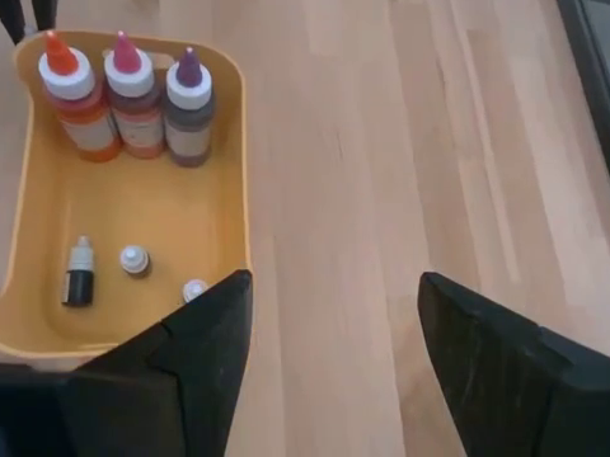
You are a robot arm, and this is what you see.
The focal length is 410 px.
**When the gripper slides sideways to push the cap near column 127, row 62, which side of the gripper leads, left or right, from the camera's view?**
left

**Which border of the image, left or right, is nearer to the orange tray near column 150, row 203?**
left

